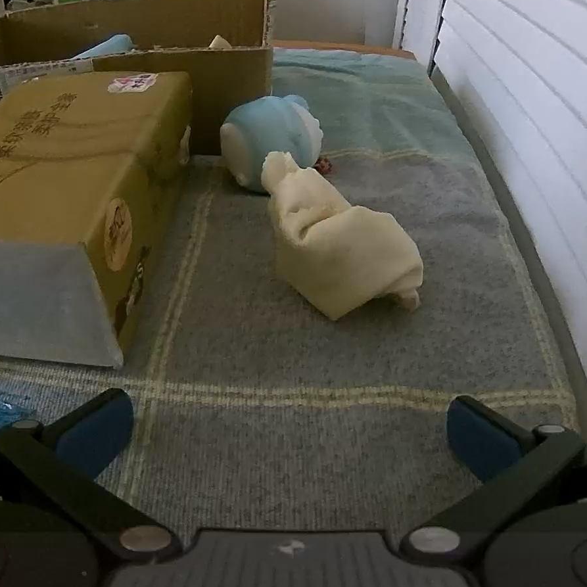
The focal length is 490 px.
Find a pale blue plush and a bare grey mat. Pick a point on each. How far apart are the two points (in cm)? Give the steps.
Pale blue plush: pixel (272, 138), depth: about 21.6 cm
Bare grey mat: pixel (308, 346), depth: about 17.4 cm
Gap across the image: about 8.9 cm
Depth gap = 21.6 - 17.4 = 4.2 cm
Distance = sqrt(gap across the image^2 + depth gap^2) = sqrt(8.9^2 + 4.2^2) = 9.8 cm
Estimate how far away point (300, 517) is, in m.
0.13
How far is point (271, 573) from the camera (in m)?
0.05
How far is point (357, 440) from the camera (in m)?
0.15
